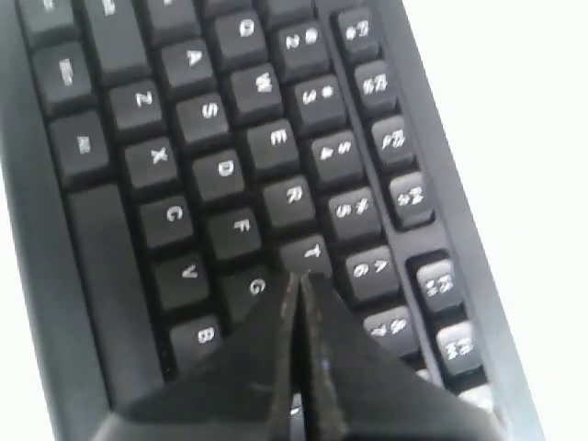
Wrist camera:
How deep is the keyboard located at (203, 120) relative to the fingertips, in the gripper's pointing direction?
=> Around 44 mm forward.
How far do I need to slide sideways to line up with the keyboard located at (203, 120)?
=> 30 mm left to line up with the keyboard located at (203, 120).
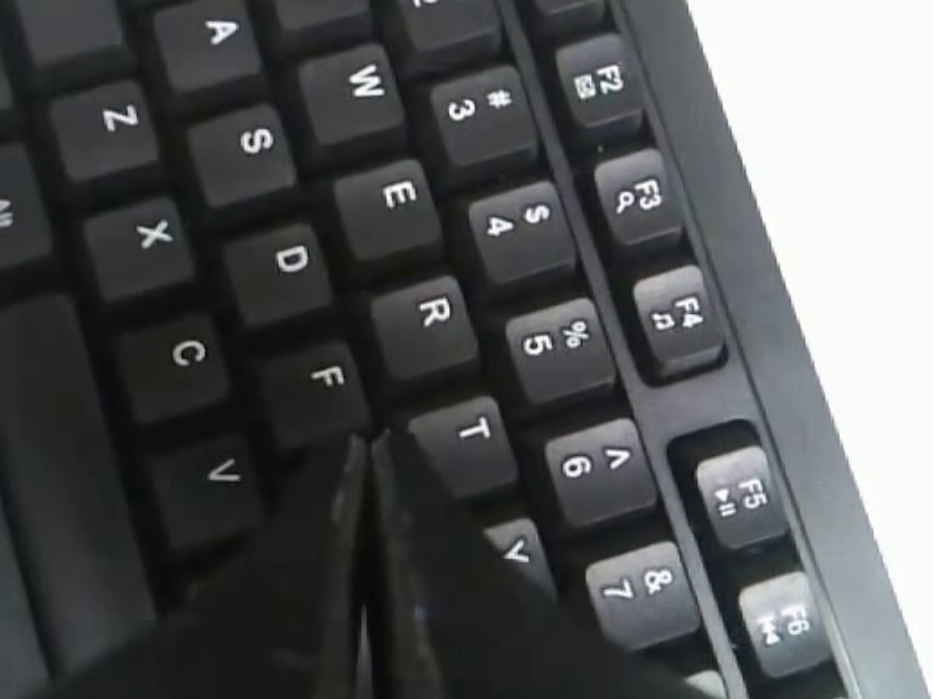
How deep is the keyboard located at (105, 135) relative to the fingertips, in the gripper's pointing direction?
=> Around 35 mm forward.
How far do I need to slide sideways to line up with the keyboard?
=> 39 mm left to line up with the keyboard.
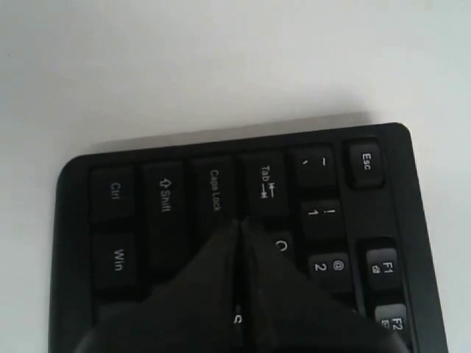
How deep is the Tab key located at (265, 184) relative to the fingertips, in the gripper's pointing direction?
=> Around 22 mm forward.
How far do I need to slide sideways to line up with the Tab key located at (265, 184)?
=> 10 mm right to line up with the Tab key located at (265, 184).
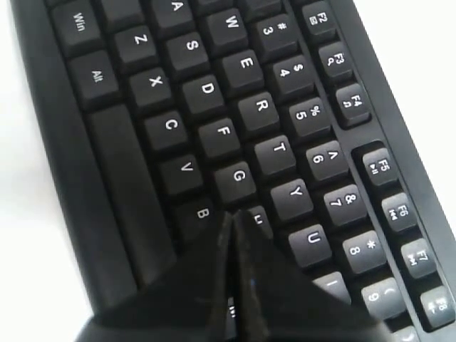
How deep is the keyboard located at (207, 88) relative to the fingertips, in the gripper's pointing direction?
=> Around 43 mm forward.
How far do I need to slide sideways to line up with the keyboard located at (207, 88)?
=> 9 mm left to line up with the keyboard located at (207, 88).
